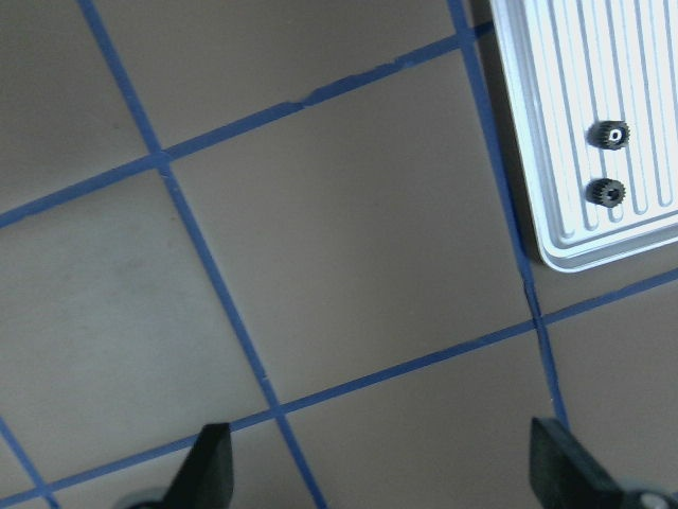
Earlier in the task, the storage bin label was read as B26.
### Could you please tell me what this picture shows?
It shows a light ribbed tray holding two small dark gear-like pieces, resting on a surface of beige-grey tiles with blue lines between them.

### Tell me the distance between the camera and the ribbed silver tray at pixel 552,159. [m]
~0.381 m

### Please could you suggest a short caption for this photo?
Two small dark ridged parts in a pale ribbed tray.

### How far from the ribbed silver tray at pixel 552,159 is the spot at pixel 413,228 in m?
~0.118 m

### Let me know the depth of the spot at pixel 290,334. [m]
~0.423 m

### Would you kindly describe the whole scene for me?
The camera looks down on a surface of large beige-grey squares separated by blue lines. At the upper right is a pale tray with raised ribs, and two small dark, ridged cylindrical pieces sit in it. Dark gripper fingers poke in at the bottom edge of the view.

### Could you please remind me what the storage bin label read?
It read B26.

